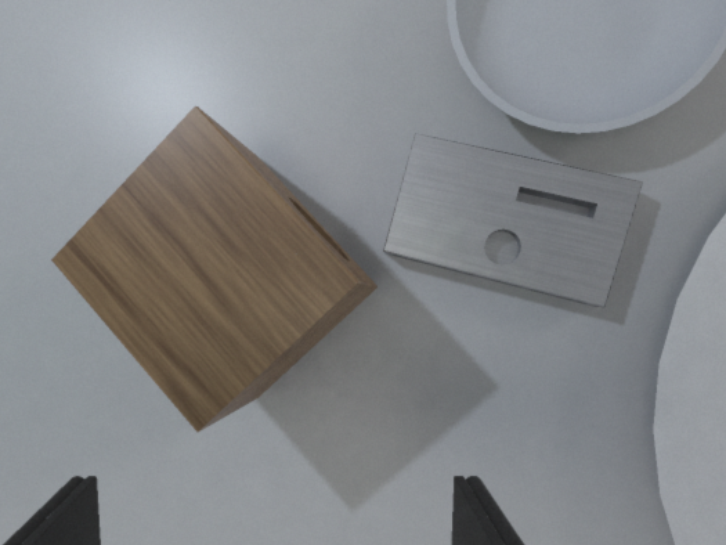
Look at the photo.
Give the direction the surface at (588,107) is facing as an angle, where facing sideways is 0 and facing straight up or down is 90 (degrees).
50 deg
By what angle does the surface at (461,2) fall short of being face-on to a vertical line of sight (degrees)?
58 deg
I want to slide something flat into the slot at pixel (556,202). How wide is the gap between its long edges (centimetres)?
0.5 cm
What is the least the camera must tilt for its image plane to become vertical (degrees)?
83 deg
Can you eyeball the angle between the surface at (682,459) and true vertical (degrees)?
81 deg
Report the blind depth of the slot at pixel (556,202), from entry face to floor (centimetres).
1.0 cm
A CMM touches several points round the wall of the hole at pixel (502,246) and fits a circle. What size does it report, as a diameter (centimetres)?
1.3 cm
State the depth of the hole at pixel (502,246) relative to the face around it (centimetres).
0.7 cm
